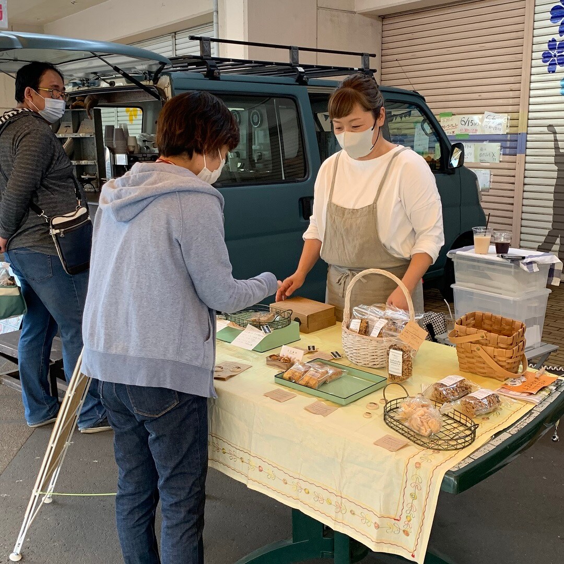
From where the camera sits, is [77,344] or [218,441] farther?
[77,344]

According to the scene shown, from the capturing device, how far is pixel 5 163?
321cm

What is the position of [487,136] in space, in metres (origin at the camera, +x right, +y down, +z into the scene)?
(2.50, -1.77, 7.55)

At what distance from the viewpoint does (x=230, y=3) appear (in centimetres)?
721

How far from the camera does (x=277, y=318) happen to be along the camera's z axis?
2557 mm

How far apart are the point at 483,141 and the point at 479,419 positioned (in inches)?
253

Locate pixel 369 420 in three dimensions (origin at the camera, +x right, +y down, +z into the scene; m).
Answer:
(0.26, 0.41, 1.83)

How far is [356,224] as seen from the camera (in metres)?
2.68

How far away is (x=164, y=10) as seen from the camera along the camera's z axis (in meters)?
9.24

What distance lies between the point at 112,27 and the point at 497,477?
32.7ft

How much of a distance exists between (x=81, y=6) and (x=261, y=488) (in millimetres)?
11388

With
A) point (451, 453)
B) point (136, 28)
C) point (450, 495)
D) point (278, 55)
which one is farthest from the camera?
point (136, 28)

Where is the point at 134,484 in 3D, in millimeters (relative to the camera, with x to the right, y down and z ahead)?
(-485, 665, 2037)

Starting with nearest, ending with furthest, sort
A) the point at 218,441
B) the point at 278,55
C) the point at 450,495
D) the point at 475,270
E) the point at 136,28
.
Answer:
the point at 218,441
the point at 450,495
the point at 475,270
the point at 278,55
the point at 136,28

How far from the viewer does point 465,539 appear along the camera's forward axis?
106 inches

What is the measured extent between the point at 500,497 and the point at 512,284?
1.31 m

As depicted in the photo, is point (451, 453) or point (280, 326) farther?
point (280, 326)

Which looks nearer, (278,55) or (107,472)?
(107,472)

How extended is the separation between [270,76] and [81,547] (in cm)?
322

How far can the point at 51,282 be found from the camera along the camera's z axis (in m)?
3.33

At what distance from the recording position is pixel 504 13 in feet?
23.2

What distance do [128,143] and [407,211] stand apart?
2.82 meters

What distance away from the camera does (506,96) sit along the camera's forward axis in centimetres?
724
